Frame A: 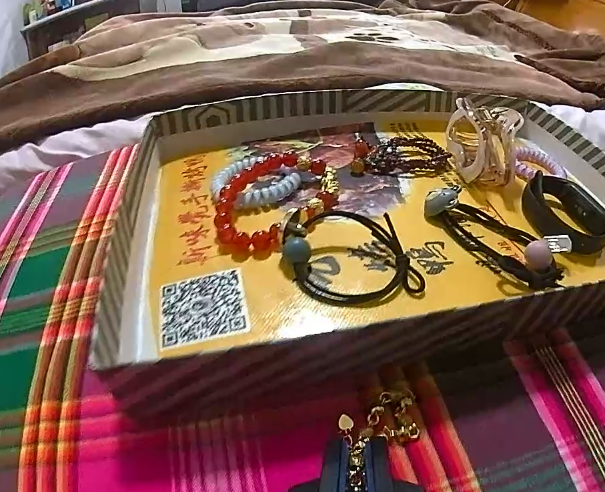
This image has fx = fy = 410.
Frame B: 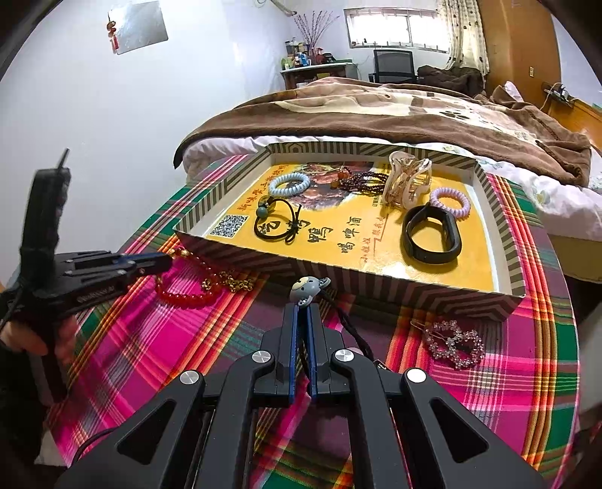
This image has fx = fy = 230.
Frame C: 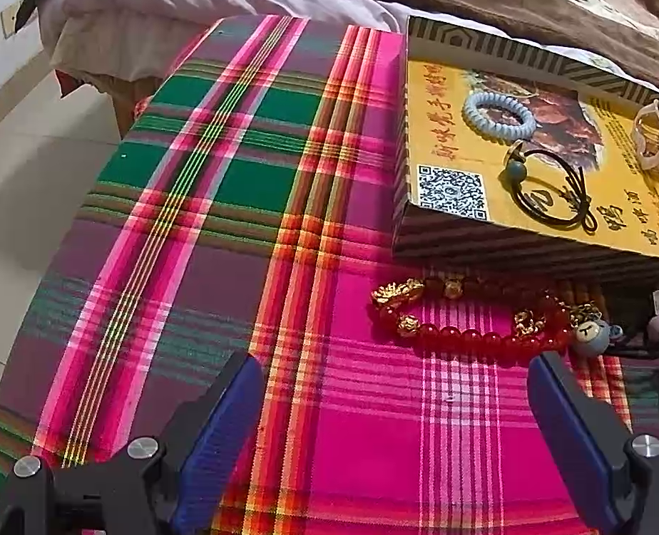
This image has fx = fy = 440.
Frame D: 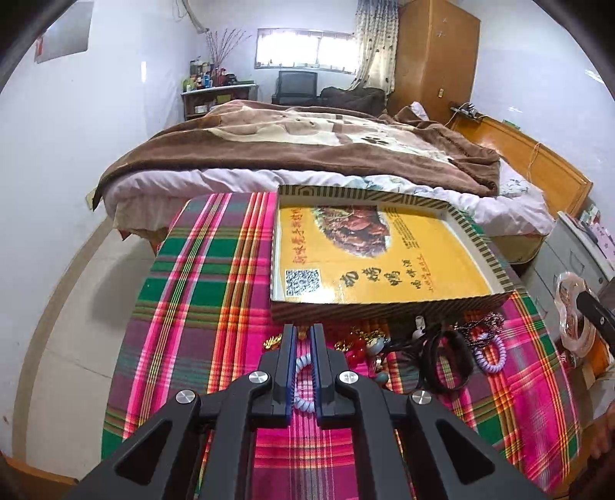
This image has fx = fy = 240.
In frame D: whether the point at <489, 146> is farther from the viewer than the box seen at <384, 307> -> yes
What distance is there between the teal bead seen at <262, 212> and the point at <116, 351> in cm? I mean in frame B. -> 22.1 cm
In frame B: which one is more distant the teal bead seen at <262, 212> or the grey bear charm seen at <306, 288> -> the teal bead
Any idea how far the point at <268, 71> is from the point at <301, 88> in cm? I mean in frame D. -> 44.1 cm
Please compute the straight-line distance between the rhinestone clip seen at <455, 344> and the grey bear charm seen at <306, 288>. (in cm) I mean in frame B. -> 10.7 cm
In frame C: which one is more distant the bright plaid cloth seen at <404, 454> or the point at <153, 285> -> the point at <153, 285>
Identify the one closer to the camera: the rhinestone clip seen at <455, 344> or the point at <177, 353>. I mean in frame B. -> the rhinestone clip seen at <455, 344>
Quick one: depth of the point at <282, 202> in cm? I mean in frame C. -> 21.7 cm
